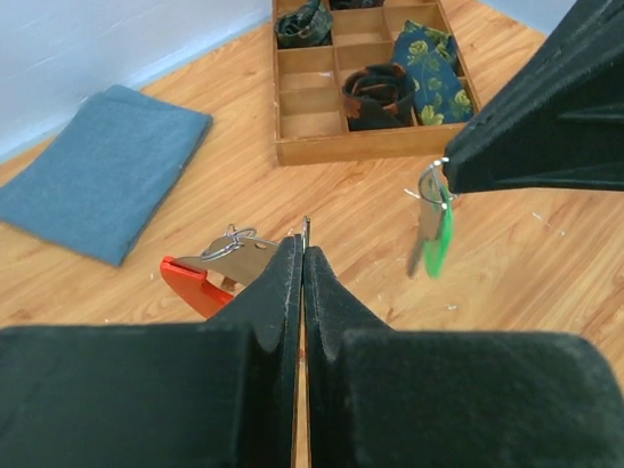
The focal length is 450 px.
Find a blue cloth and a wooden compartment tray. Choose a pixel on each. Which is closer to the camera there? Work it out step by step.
Blue cloth: pixel (88, 196), depth ≈ 55.2 cm
Wooden compartment tray: pixel (312, 126), depth ≈ 60.9 cm
Depths: 55.2 < 60.9
Closer to the camera: blue cloth
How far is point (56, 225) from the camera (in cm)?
53.1
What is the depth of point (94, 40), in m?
0.620
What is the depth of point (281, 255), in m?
0.128
